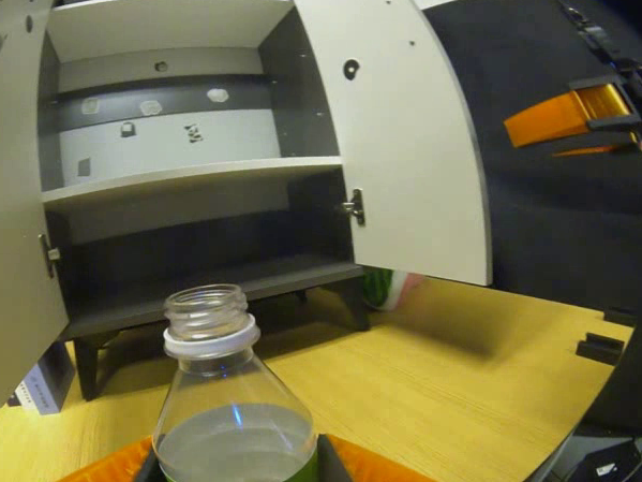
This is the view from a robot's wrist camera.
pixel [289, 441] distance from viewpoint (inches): 3.4
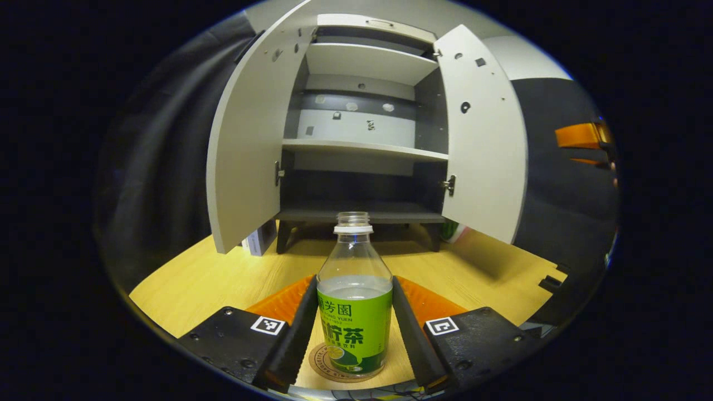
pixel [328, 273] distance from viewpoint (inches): 4.2
